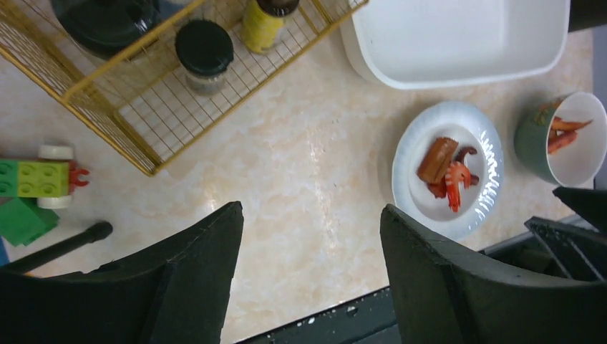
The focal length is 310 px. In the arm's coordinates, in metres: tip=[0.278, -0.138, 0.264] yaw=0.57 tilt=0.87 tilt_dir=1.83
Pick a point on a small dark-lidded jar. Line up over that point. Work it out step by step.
Small dark-lidded jar: pixel (203, 41)
Spot straight below the gripper: (238, 176)
Error right in the picture ≈ -0.045 m
Error up in the picture ≈ 0.110 m
Picture right, in the arm's axes = (cos(yaw), sin(yaw)) = (cos(0.57), sin(0.57)) = (0.842, 0.540)
Picture up, in the arm's axes = (-sin(yaw), cos(yaw)) = (-0.540, 0.842)
Move = error right * picture right + error up * picture up = -0.045 * (0.842, 0.540) + 0.110 * (-0.540, 0.842) = (-0.097, 0.068) m
New position = tip + move = (0.278, -0.138) + (-0.097, 0.068) = (0.181, -0.070) m
Distance to move = sqrt((-0.097)^2 + 0.068^2) = 0.118 m
Lined up to begin with (within 0.02 m)? 0.118 >= 0.02, so no
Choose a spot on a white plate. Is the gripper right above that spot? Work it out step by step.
White plate: pixel (454, 120)
Spot straight below the gripper: (238, 176)
Error right in the picture ≈ 0.307 m
Error up in the picture ≈ 0.080 m
Picture right, in the arm's axes = (cos(yaw), sin(yaw)) = (cos(0.57), sin(0.57)) = (0.842, 0.540)
Picture up, in the arm's axes = (-sin(yaw), cos(yaw)) = (-0.540, 0.842)
Move = error right * picture right + error up * picture up = 0.307 * (0.842, 0.540) + 0.080 * (-0.540, 0.842) = (0.215, 0.233) m
New position = tip + move = (0.278, -0.138) + (0.215, 0.233) = (0.493, 0.095) m
Distance to move = sqrt(0.215^2 + 0.233^2) = 0.317 m
Lined up (within 0.02 m)? 0.317 >= 0.02, so no
